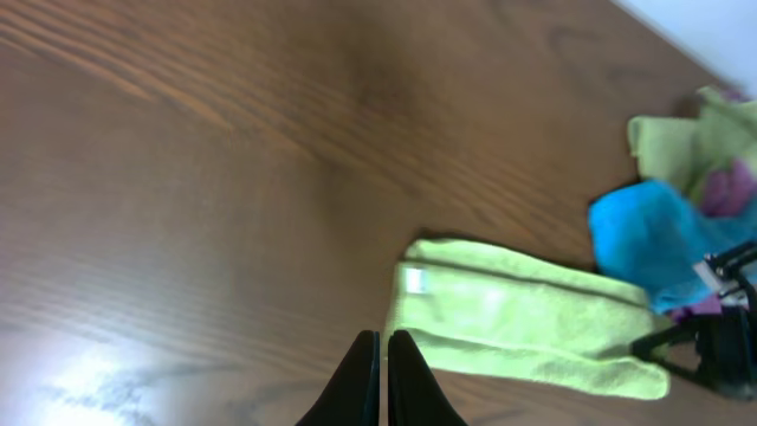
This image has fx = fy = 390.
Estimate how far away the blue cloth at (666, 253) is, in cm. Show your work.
True span: about 15.1 cm
Edges: (656, 311), (678, 193)
Apparent span = sqrt((678 - 656)^2 + (311 - 193)^2) = 120 px
Distance = focal length * true span / apparent span = 390 * 15.1 / 120 = 49.1 cm
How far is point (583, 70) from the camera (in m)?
0.47
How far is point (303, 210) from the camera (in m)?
0.34
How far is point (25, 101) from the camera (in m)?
0.26
